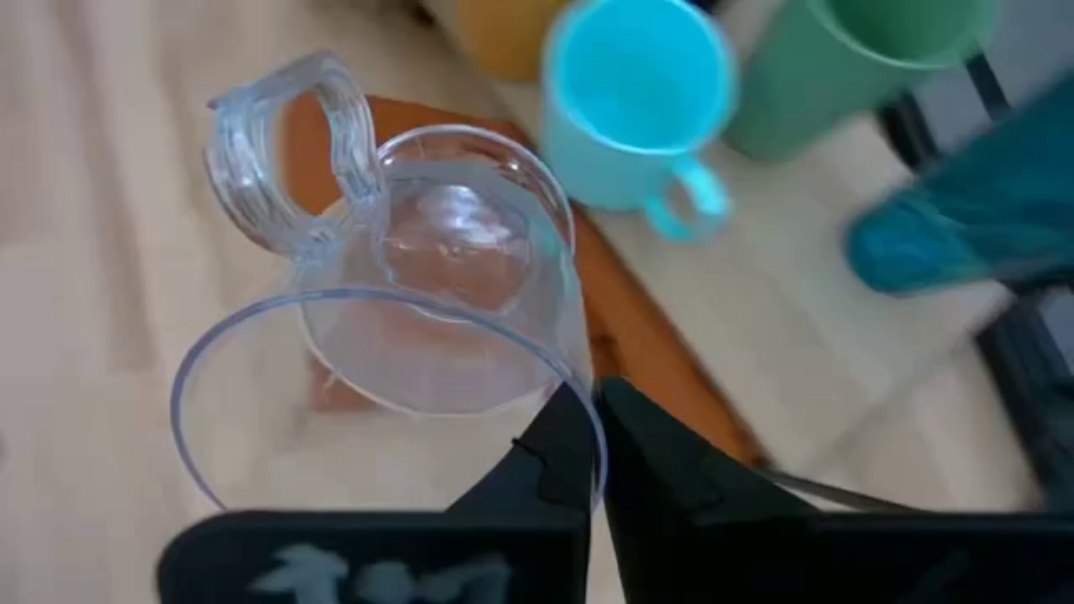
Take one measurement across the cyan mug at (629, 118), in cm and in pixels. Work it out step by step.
Real size ≈ 8.7 cm
Endpoints: (544, 116), (725, 121)
Size in pixels = √((725 - 544)² + (121 - 116)²) = 181 px
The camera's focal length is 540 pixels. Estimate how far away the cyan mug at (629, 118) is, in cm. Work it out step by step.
Distance = focal length · real size / size in pixels = 540 · 8.7 / 181 = 26.0 cm
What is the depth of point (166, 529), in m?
0.316
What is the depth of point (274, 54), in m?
0.379
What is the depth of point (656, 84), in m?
0.284
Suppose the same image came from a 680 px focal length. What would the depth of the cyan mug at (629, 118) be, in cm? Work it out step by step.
Distance = focal length · real size / size in pixels = 680 · 8.7 / 181 = 32.7 cm
